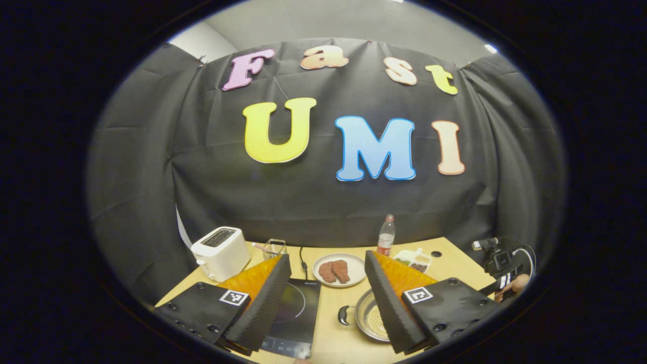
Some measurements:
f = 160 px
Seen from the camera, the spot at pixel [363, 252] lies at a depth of 669 mm.
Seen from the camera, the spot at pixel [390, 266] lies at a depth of 109 mm.
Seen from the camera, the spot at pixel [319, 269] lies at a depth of 536 mm.
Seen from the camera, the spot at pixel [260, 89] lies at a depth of 641 mm.
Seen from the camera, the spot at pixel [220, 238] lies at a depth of 495 mm.
